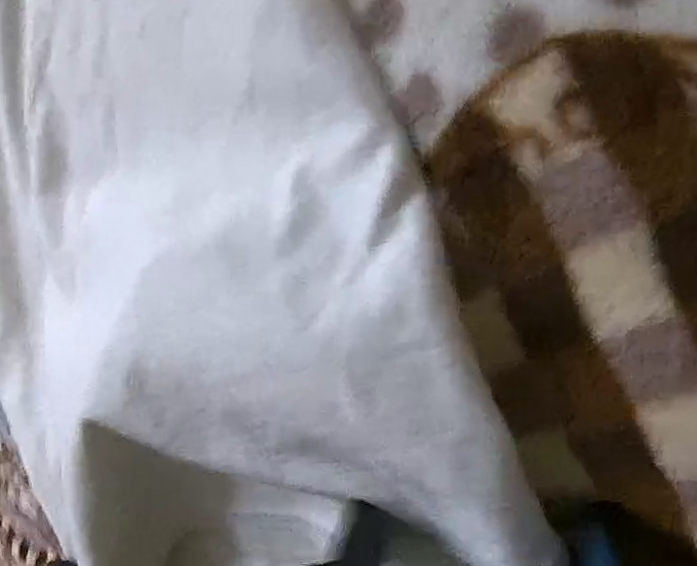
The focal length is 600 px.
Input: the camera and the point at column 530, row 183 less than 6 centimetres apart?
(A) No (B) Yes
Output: (A)
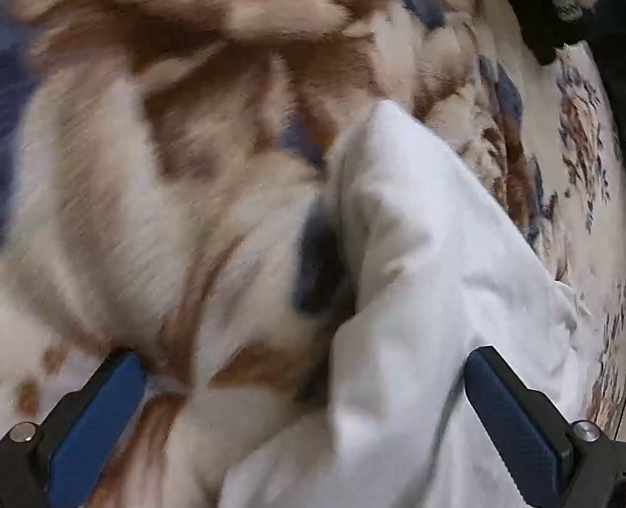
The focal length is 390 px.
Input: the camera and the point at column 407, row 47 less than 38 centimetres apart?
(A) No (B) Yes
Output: (B)
